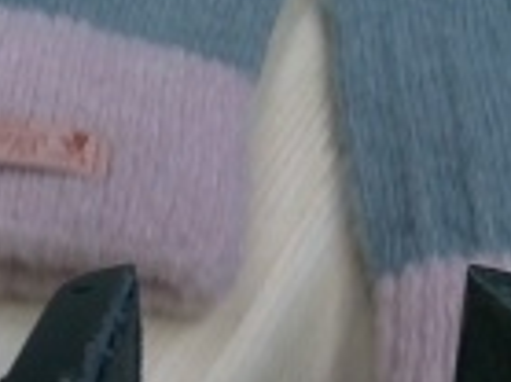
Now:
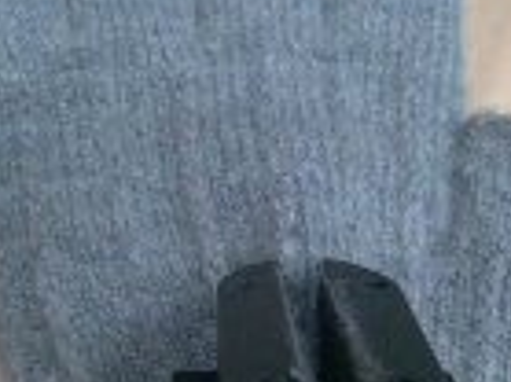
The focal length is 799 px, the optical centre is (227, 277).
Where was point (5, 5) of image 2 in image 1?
out of view
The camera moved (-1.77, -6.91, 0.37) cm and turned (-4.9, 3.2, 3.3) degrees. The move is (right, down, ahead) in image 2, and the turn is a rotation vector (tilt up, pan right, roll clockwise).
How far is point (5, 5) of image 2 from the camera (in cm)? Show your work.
Same point in image 1: out of view, so can't triangulate
Depth by eye ≈ 12.8 cm
